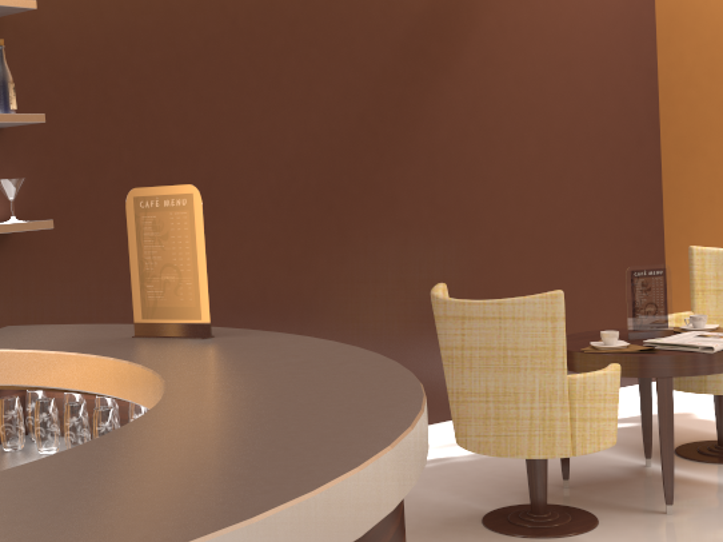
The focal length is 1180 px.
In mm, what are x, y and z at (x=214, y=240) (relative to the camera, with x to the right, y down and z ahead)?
(-707, -144, 5645)

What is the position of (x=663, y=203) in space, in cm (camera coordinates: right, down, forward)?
(186, -42, 758)

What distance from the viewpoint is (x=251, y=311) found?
582 cm

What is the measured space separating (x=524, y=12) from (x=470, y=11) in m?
0.40

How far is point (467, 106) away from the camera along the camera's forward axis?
6.72 meters

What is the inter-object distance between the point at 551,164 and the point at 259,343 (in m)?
4.40

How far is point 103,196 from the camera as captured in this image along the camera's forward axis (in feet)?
16.9

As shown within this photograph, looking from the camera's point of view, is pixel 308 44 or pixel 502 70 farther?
pixel 502 70

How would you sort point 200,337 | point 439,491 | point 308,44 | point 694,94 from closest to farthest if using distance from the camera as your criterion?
1. point 200,337
2. point 439,491
3. point 308,44
4. point 694,94

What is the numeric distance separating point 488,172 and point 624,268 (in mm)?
1201

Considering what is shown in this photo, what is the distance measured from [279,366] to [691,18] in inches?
212

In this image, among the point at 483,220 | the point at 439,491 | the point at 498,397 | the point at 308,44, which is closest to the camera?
the point at 498,397

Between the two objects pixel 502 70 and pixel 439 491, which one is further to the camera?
pixel 502 70

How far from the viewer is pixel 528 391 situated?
4710 millimetres

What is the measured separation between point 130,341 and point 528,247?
4.17 meters

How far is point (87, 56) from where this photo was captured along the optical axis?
5079 millimetres

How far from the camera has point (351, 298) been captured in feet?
20.6

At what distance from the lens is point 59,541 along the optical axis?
1385mm

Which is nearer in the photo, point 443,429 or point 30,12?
point 30,12

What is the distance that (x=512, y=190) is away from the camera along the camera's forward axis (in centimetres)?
694

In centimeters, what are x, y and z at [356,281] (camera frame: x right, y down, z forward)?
(-3, 5, 628)

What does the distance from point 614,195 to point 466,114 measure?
1218 mm

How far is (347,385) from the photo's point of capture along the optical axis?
7.69 ft
